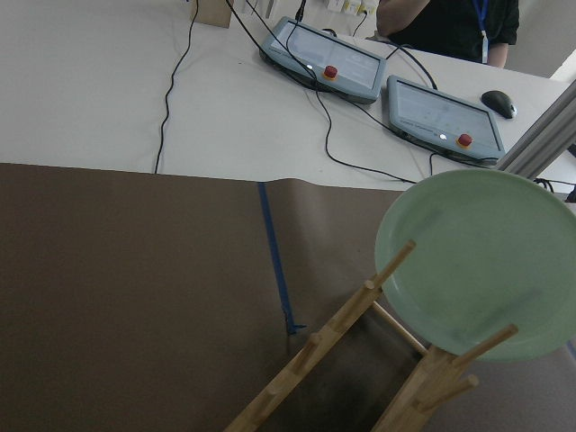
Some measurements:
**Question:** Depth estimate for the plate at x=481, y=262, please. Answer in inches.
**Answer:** 16.7

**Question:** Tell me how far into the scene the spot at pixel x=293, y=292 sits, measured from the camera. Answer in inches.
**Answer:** 19.6

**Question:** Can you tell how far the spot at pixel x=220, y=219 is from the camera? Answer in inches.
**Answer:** 21.0

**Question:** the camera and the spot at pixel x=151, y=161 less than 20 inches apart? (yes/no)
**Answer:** no

